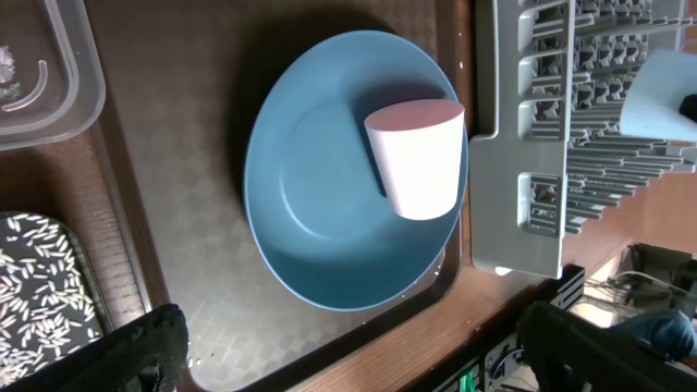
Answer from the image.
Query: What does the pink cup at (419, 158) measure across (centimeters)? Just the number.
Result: 6.6
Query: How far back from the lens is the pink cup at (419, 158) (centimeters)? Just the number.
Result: 25.7
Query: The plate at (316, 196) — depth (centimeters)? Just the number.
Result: 28.6
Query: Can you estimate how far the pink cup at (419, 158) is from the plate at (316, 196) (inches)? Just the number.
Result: 3.5
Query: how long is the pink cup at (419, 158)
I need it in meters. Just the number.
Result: 0.096
